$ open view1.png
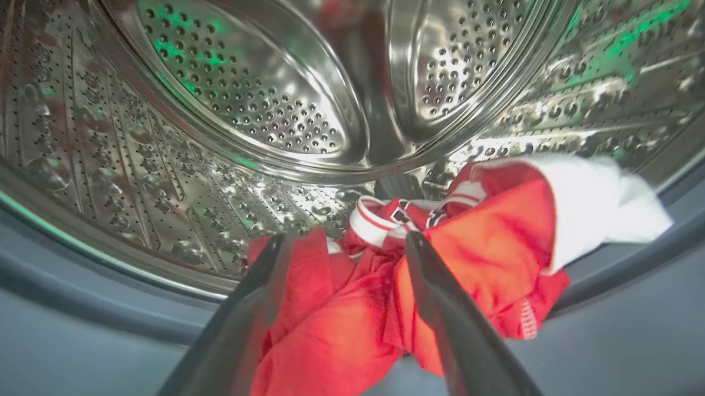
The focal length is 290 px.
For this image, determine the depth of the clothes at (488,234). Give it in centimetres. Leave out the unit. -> 12.5
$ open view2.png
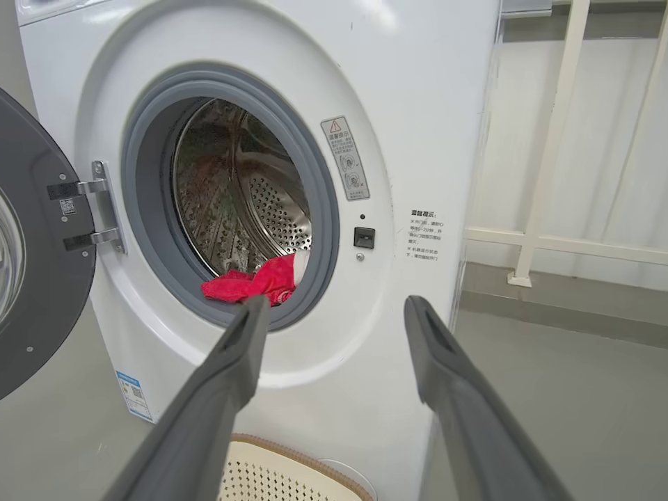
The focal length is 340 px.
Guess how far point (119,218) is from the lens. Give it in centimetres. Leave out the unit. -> 51.0
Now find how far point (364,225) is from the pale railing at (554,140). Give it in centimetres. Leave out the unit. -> 94.5
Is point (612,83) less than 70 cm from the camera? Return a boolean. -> False
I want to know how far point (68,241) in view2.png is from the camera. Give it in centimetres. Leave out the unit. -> 46.5
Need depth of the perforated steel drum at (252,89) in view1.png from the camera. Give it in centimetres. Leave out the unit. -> 38.0
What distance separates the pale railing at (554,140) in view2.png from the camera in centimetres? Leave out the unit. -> 102.4
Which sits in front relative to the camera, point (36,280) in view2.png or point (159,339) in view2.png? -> point (36,280) in view2.png
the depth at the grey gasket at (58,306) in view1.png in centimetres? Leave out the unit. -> 11.9
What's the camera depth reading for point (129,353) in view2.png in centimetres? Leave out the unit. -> 59.4
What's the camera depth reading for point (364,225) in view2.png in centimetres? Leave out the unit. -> 36.1
